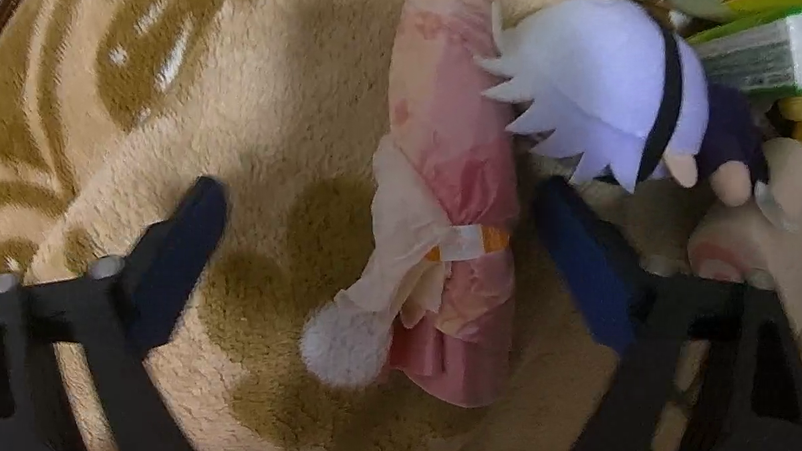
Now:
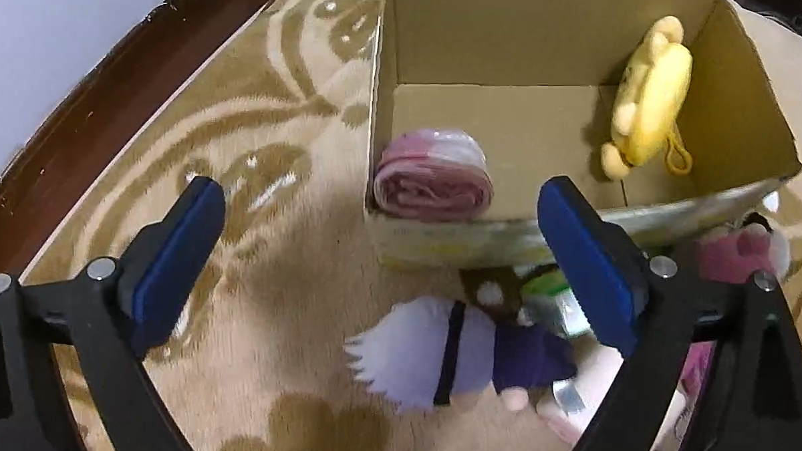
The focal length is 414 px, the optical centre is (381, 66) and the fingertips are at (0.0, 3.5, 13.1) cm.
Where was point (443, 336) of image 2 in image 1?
[656, 47]
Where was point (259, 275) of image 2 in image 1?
out of view
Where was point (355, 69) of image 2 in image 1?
out of view
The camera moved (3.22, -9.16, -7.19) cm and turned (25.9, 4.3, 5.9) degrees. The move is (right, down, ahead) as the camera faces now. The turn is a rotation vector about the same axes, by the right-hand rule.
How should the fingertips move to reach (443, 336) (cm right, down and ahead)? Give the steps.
Match in image 1: (656, 47)
Lens distortion: noticeable, but triangulation still works here
Corrected for the turn = (656, 47) rotated by (-25.9, -4.3, -5.9) degrees = (636, 211)
Disparity in x = 636 − 443 = 193 px
Pixels from centre = 636 − 381 = 255 px
Depth = (focal length × move right − pixels from centre × move ahead) ÷ disparity = (414 × 3.22 − 255 × (-7.19)) ÷ 193 = (1333.08 − (-1833.45)) ÷ 193 = 3166.53 ÷ 193 = 16.4 cm
Right of the camera ≈ 2.9 cm
Down from the camera ≈ 12.8 cm
Offset = (right, down, depth) − fingertips = (2.9, 12.8, 16.4) − (0.0, 3.5, 13.1) = (2.9, 9.3, 3.3) cm
Would the fingertips close on that exact spot? no
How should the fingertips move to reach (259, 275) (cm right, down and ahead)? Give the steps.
Match in image 1: out of view, so can't triangulate
Depth by eye ≈ 22.4 cm
Right of the camera ≈ -7.5 cm
Down from the camera ≈ 12.9 cm
Offset = (right, down, depth) − fingertips = (-7.5, 12.9, 22.4) − (0.0, 3.5, 13.1) = (-7.5, 9.4, 9.3) cm
Would the fingertips close on that exact spot? no
